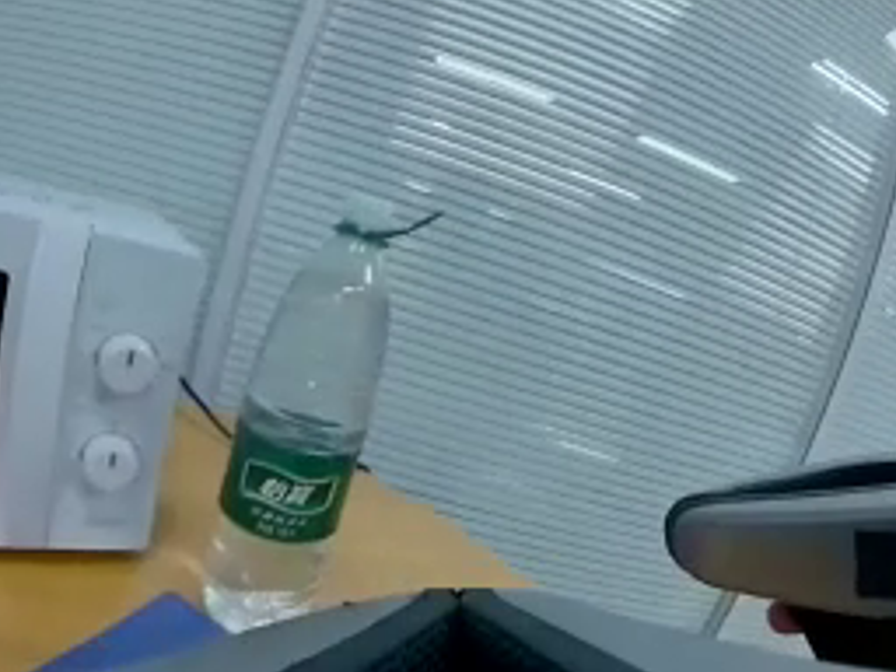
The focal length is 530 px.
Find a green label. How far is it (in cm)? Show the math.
Location: (281, 495)
Edge pixels: (225, 475), (340, 506)
Span in the image = √((340 - 225)² + (506 - 475)²) = 119 px
Actual span ≈ 8.0 cm
Distance = focal length · actual span / span in the image = 530 · 8.0 / 119 = 35.6 cm
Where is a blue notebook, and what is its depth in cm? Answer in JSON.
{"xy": [166, 624], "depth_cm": 32.7}
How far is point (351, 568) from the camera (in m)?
0.481
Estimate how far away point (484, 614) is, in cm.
9.3
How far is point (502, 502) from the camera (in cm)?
88.0
